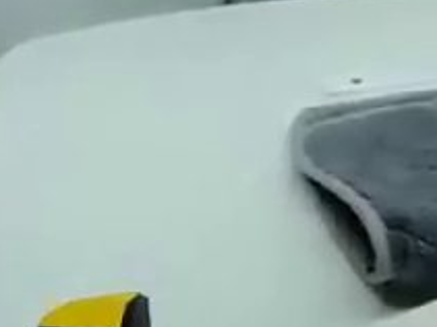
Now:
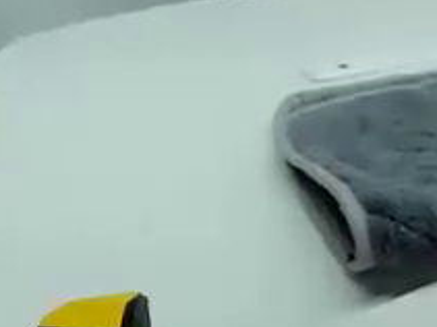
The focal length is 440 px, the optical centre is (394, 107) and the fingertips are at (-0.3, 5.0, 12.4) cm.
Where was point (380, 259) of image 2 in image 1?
[398, 272]
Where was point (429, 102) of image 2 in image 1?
out of view
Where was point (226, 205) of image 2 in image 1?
[242, 216]
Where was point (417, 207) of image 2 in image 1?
[433, 224]
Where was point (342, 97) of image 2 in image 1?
[357, 113]
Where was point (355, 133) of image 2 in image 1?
[372, 149]
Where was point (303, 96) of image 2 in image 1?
[318, 110]
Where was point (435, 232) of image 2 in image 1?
out of view
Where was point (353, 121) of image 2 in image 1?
[369, 137]
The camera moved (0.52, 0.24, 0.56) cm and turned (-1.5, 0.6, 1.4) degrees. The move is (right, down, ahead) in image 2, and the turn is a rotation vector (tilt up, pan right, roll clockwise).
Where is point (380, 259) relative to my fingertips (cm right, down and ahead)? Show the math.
Match in image 1: (398, 272)
Lens distortion: too large to triangulate
Depth by eye ≈ 13.7 cm
Right of the camera ≈ -0.5 cm
Down from the camera ≈ 5.0 cm
From the fingertips = (right, down, depth) − fingertips = (-0.5, 5.0, 13.7) − (-0.3, 5.0, 12.4) = (-0.2, 0.0, 1.3) cm
Between the fingers? maybe
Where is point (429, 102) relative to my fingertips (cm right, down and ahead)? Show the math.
Match in image 1: out of view, so can't triangulate
Depth by eye ≈ 26.8 cm
Right of the camera = (x − centre x) × depth / focal length = (429 − 394) × 26.8 / 440 = 2.1 cm
Down from the camera = (y − centre y) × depth / focal length = (102 − 107) × 26.8 / 440 = -0.3 cm
From the fingertips = (right, down, depth) − fingertips = (2.1, -0.3, 26.8) − (-0.3, 5.0, 12.4) = (2.4, -5.3, 14.4) cm
Between the fingers? no
